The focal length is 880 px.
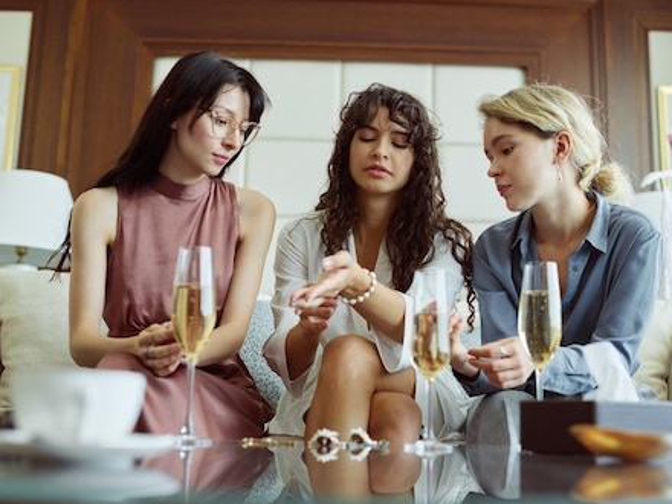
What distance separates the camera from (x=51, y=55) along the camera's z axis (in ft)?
12.8

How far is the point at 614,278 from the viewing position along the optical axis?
174 centimetres

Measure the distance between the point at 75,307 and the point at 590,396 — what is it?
3.37ft

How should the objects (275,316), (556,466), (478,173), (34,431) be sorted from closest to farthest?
(34,431), (556,466), (275,316), (478,173)

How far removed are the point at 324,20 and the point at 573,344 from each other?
8.23 feet

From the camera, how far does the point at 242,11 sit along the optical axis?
3.90 meters

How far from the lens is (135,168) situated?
79.1 inches

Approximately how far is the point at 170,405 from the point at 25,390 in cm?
93

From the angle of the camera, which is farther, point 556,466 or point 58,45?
point 58,45

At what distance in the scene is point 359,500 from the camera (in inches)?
24.0

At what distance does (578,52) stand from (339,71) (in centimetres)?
107

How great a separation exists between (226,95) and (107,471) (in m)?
1.38

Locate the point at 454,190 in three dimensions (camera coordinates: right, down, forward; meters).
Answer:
(0.51, -0.26, 3.74)

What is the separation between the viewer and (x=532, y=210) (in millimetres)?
1949

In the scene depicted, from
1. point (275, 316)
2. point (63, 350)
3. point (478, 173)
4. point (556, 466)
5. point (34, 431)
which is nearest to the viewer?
point (34, 431)

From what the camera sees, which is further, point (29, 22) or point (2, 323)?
point (29, 22)

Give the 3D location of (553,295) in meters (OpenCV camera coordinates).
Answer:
(0.30, 0.06, 1.22)

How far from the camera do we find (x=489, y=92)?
12.5 feet

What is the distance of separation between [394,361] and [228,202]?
23.1 inches

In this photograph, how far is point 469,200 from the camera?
3734mm

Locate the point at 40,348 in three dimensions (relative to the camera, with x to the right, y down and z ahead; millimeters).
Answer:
(-782, 257, 2348)

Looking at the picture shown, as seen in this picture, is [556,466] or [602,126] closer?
[556,466]

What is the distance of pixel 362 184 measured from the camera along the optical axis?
6.55 ft
